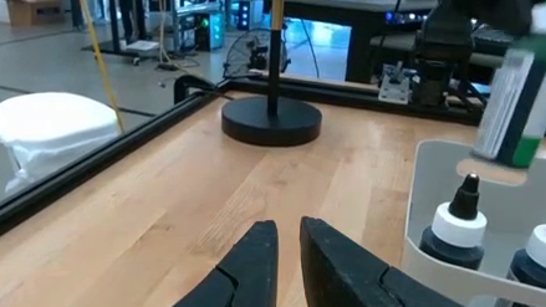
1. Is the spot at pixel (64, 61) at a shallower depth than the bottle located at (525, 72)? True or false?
False
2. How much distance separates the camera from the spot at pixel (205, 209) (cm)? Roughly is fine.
41cm from the camera.
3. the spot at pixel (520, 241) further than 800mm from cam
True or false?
False
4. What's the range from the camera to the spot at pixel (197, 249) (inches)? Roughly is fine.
It's 14in away.
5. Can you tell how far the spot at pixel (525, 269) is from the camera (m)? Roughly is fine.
The camera is 0.23m from the spot at pixel (525, 269).
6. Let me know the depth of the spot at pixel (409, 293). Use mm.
Somewhere near 66mm.
